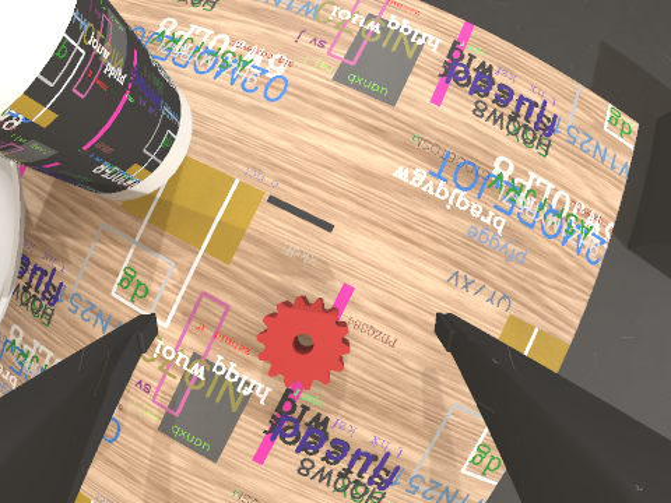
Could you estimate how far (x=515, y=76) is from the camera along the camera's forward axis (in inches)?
6.84

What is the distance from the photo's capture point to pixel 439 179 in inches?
6.69

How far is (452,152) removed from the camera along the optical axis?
0.560 feet

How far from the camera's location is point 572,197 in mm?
170

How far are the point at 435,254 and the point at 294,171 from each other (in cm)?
6.5

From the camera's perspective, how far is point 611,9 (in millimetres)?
1092

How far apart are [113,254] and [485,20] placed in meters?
1.251

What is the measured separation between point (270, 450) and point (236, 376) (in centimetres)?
3.4

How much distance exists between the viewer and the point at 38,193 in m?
0.170

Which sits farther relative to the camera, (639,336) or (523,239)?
(639,336)

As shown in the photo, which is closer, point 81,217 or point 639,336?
point 81,217

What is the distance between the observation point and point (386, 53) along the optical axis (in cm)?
17.4

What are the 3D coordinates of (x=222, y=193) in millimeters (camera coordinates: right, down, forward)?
(-45, -23, 170)

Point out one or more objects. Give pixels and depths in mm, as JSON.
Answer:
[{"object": "gear", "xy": [304, 359], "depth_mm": 143}, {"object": "bottle", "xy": [32, 85], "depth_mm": 77}]

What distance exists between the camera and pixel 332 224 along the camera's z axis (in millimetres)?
169

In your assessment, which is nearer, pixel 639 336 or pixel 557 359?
pixel 557 359

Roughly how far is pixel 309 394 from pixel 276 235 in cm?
6.4

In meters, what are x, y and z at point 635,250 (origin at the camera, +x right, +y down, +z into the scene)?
(0.834, -0.002, 1.007)
